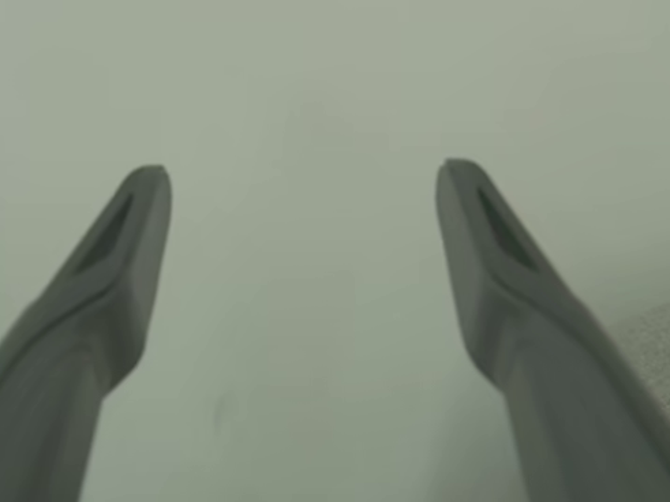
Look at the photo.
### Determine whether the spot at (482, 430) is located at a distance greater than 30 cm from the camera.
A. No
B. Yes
B

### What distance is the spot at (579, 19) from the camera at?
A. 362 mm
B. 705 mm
A

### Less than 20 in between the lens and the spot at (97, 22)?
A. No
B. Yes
B

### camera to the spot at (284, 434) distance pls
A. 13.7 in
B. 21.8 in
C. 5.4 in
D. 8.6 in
B

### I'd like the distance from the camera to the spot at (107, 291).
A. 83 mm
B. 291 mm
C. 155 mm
A

